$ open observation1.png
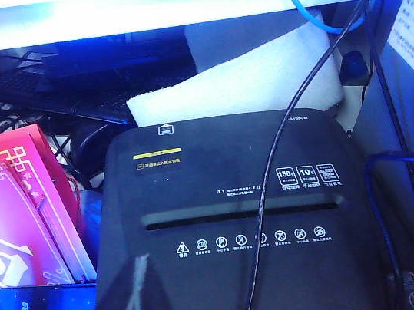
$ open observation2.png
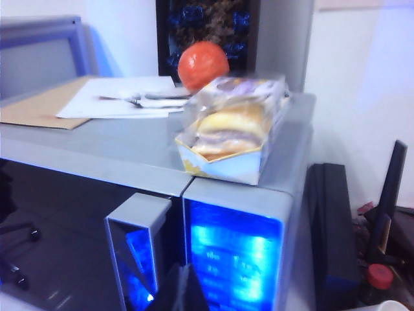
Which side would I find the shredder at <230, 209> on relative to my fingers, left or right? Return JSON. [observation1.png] {"value": "right"}
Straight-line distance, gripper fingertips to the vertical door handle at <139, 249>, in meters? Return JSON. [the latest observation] {"value_m": 0.128}
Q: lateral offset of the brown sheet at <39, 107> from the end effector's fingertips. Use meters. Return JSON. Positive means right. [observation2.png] {"right_m": -0.228}
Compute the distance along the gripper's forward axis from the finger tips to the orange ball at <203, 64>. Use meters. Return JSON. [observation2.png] {"value_m": 0.363}
